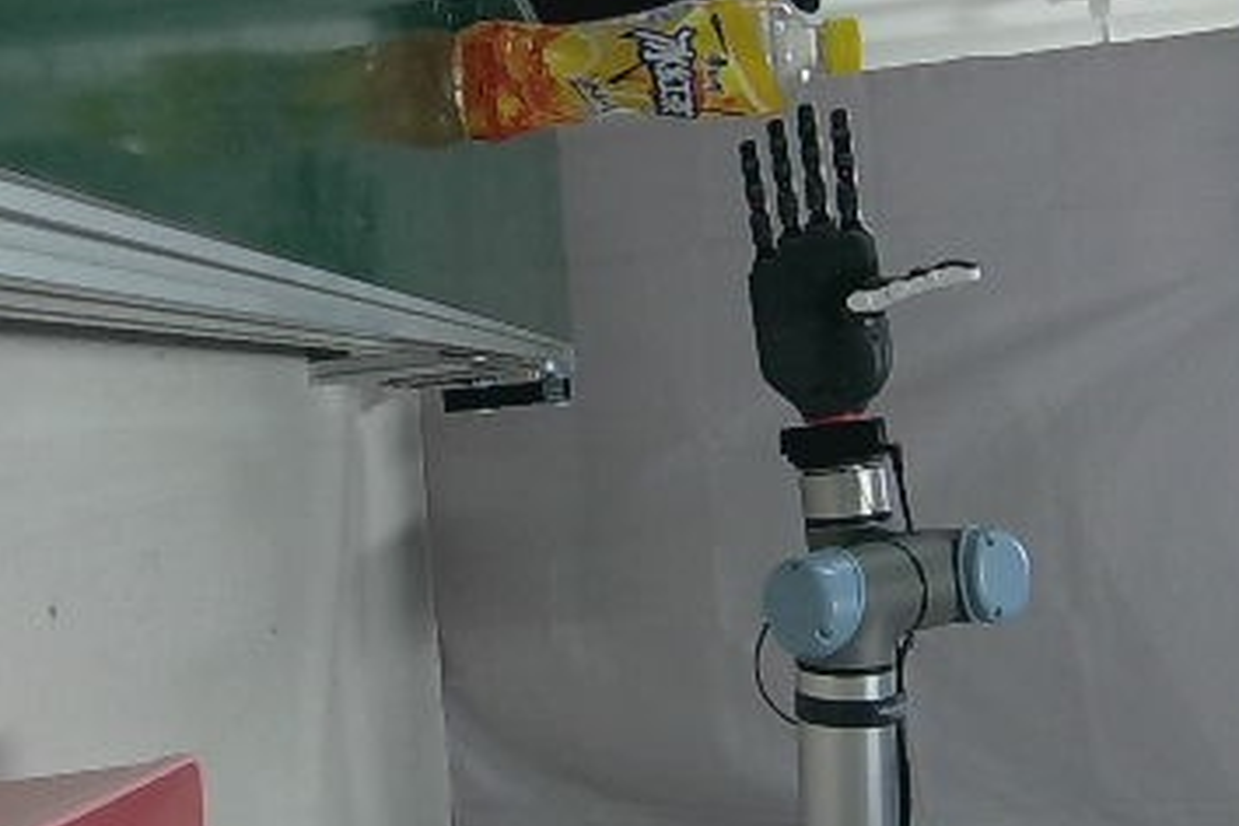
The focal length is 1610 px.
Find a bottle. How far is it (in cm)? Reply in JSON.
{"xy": [736, 54], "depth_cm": 95.0}
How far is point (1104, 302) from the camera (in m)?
1.641
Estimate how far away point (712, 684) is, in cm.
169.0
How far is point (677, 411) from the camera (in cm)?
168.6
